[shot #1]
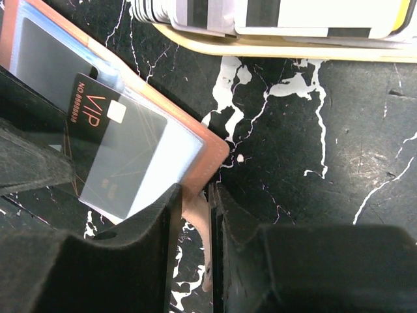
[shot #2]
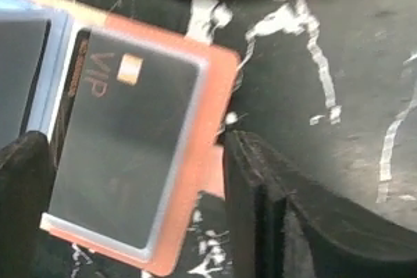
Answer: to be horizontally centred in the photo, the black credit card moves right.
